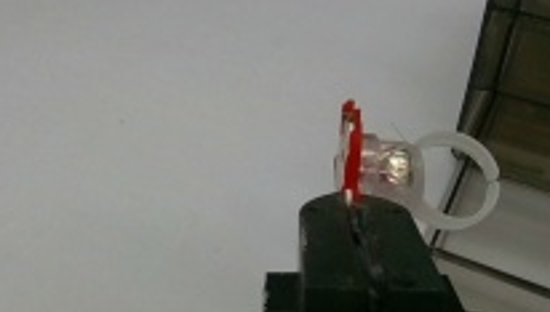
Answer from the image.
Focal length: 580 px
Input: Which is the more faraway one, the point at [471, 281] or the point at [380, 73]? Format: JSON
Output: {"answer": "point at [380, 73]"}
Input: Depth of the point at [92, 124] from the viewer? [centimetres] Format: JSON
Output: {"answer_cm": 27.5}
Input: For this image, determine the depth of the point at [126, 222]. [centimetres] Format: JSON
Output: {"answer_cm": 23.2}
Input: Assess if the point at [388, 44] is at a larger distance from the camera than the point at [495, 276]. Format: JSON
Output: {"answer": true}
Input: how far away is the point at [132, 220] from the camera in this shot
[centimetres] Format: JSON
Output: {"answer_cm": 23.2}
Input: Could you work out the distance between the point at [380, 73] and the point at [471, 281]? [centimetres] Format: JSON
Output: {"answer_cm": 12.5}
